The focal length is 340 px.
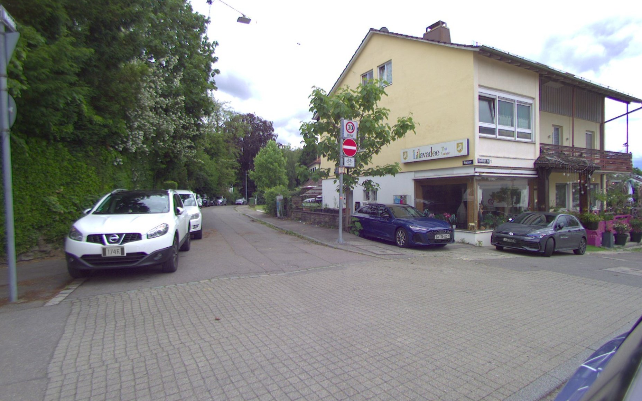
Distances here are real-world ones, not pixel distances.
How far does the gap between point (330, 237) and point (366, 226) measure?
230 centimetres

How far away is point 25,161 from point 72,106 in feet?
5.26

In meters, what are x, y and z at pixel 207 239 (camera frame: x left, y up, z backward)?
(3.80, -1.24, -11.44)

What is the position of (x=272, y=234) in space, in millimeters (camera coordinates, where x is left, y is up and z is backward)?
(1903, -1269, -13425)

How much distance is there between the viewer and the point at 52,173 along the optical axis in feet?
25.8

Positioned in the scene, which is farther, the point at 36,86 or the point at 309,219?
the point at 309,219

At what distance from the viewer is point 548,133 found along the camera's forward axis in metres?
18.2

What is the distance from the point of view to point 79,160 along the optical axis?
8686 millimetres

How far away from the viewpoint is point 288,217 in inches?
801

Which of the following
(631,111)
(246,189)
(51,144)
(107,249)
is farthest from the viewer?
(246,189)

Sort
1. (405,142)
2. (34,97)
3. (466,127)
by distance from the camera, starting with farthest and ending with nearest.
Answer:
(405,142)
(466,127)
(34,97)

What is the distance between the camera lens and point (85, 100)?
8.27 m

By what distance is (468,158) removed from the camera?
13.2 metres

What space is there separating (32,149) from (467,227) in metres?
13.8

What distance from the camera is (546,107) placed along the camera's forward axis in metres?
18.0

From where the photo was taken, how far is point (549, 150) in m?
18.2

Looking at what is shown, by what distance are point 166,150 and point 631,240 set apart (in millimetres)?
23327

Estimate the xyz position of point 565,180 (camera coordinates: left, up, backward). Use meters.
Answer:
(-13.45, 1.08, -19.08)

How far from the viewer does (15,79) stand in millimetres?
5114

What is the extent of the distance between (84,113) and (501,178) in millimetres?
14481

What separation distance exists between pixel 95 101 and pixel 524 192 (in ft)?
53.9

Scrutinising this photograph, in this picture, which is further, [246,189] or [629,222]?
[246,189]

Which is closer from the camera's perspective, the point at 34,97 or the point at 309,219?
the point at 34,97
